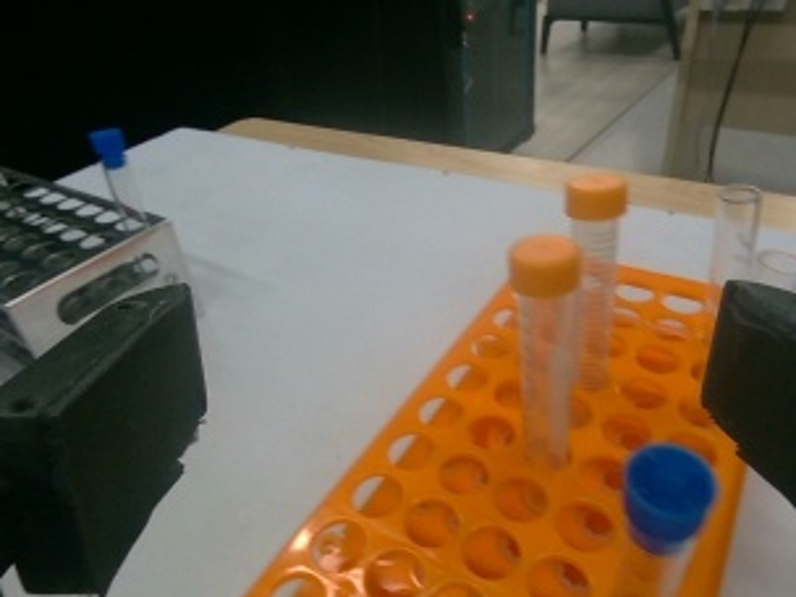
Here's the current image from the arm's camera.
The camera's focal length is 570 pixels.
Toward which side of the frame must the orange rack at (454, 538) be moved to get to the blue cap at (669, 477)? Say left or right.
right

When the orange-capped tube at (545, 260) is moved to the blue cap at (669, 477), is the motion up or down in the image?
down

Answer right or left: where is the orange-capped tube relative to the blue cap at (669, 477) in the photo?
left

Destination is the blue cap at (669, 477). Moving the orange-capped tube there: closer to the camera or farther from the camera?
closer

Would carrying the blue cap at (669, 477) to the orange rack at (454, 538) move it farther from the camera or closer to the camera?
farther

In the image, should the orange-capped tube move up or down to reach the orange rack at (454, 538)?
down

